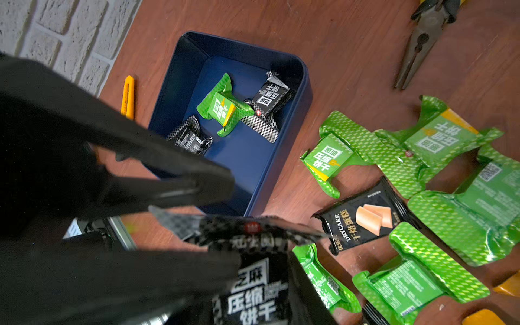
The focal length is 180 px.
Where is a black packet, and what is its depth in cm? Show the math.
Pixel: (336, 217)
Opposite edges: (330, 240), (403, 201)
Apparent size = sqrt((403 - 330)^2 + (240 - 201)^2) = 83 px
True size: about 7.9 cm
Distance = focal length * true size / apparent size = 180 * 7.9 / 83 = 17.1 cm
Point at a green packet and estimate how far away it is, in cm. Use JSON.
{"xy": [423, 274], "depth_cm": 15.9}
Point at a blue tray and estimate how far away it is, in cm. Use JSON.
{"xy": [206, 55], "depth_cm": 29.1}
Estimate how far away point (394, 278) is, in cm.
16.6
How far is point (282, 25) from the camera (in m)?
0.245
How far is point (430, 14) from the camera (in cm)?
17.4
